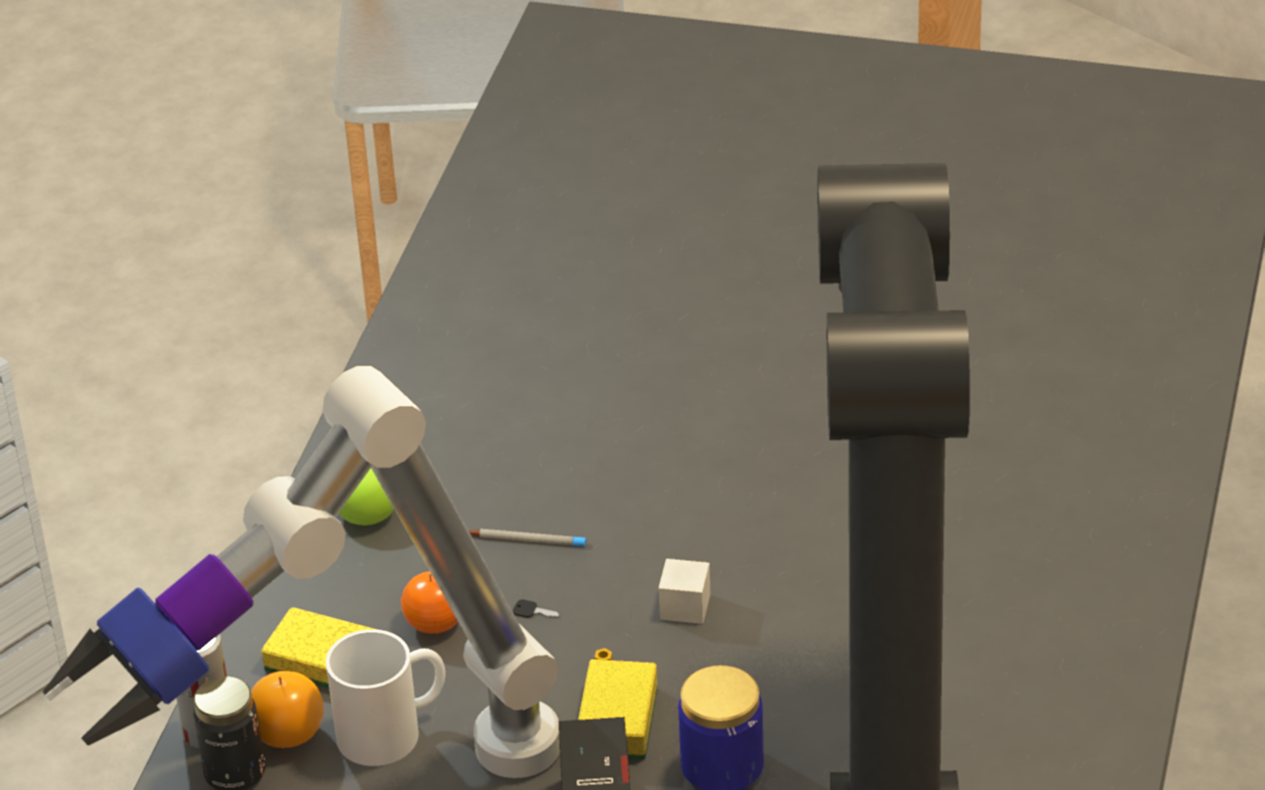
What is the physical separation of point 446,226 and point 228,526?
1.139 m

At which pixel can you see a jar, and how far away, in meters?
(720,729), 3.276 meters

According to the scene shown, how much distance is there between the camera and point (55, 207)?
5.704m

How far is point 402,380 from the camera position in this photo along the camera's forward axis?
12.618 feet

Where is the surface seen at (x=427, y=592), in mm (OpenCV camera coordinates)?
(-210, 202, 3488)

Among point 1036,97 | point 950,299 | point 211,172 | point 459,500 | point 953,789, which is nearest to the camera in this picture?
point 953,789

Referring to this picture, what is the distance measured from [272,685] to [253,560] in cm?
39.5

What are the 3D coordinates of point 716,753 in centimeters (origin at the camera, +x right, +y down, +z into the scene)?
(8.2, 34.7, 329.1)

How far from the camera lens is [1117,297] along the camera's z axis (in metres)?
3.910

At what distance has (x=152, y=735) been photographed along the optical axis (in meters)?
4.735

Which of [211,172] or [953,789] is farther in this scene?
[211,172]

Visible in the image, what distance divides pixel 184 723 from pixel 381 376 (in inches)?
21.49

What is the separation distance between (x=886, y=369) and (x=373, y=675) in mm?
803

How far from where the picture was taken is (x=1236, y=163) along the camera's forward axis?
4.102m

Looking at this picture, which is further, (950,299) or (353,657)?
(950,299)

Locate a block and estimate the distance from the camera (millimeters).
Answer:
(684, 591), 3494 millimeters

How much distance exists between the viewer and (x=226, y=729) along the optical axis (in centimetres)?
330.1

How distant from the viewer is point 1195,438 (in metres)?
3.714

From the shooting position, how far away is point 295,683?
3376mm
